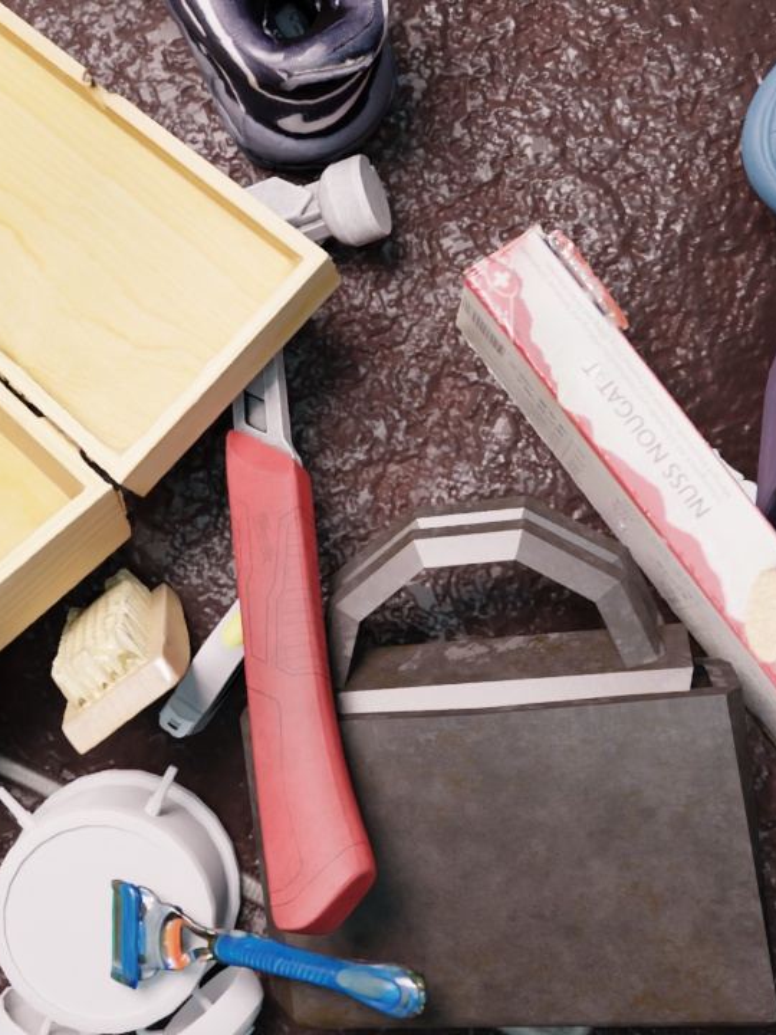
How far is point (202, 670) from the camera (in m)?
0.564
